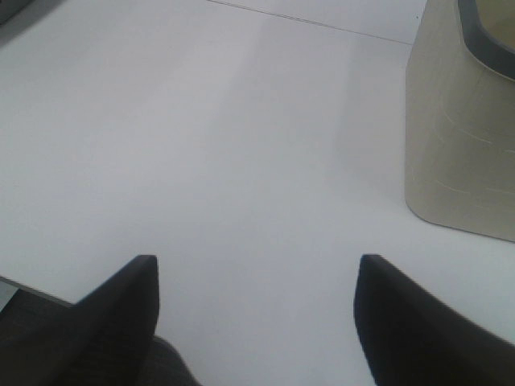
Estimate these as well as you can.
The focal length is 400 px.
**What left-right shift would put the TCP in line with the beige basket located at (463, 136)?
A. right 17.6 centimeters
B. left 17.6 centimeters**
A. right 17.6 centimeters

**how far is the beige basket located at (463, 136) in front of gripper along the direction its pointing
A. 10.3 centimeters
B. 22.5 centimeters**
B. 22.5 centimeters

